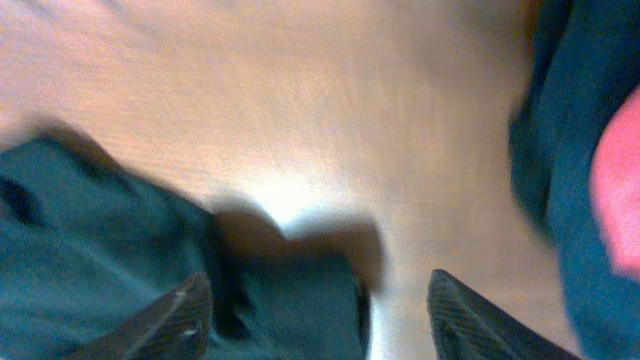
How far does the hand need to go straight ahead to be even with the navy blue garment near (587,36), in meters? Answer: 0.10 meters forward.
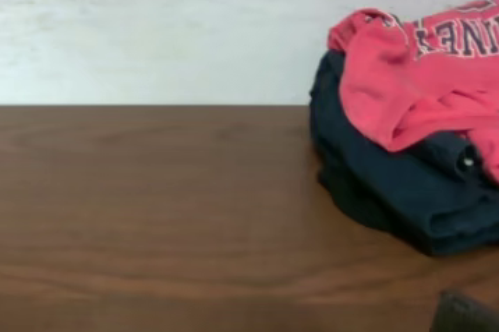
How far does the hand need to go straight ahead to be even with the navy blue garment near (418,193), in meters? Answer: 0.23 meters forward.
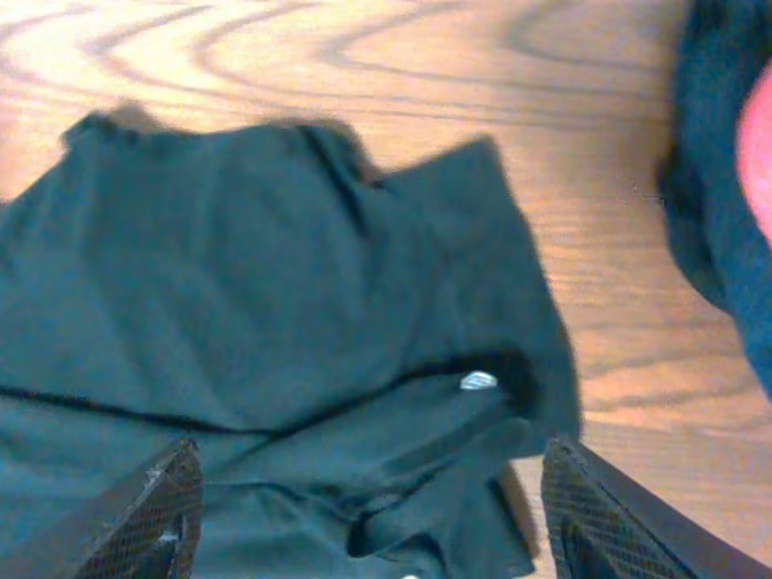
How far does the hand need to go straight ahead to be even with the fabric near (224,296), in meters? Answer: 0.26 meters forward.
